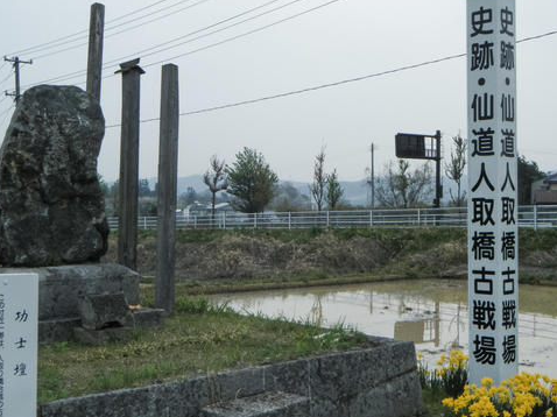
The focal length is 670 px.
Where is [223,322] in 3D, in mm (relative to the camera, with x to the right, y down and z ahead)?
(-498, 1021, 6012)

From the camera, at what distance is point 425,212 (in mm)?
22723

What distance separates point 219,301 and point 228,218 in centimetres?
1350

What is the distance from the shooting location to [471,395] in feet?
13.4

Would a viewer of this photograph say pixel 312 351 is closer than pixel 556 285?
Yes

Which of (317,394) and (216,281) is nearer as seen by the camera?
(317,394)

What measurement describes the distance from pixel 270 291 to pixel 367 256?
17.1ft

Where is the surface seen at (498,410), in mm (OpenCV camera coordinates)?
(1302, 1199, 3995)

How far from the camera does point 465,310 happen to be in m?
11.2

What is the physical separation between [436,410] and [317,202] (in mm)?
30174

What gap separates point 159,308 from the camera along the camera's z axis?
6.62 m

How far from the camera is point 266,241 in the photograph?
20.1 meters

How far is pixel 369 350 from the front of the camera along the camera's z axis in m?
4.71

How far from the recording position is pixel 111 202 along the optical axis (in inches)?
1828

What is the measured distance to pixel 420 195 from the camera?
38.9m

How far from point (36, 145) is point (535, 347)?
607 centimetres

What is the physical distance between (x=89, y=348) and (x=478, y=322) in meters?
2.82

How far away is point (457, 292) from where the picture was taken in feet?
44.5

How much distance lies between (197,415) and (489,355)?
209cm

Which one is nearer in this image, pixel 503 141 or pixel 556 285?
pixel 503 141

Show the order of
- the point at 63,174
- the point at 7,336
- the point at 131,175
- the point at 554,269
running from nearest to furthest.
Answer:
the point at 7,336
the point at 63,174
the point at 131,175
the point at 554,269

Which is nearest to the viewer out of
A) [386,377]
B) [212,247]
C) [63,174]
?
[386,377]

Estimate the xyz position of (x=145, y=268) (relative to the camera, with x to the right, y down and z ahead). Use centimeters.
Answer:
(-424, 190, 2118)
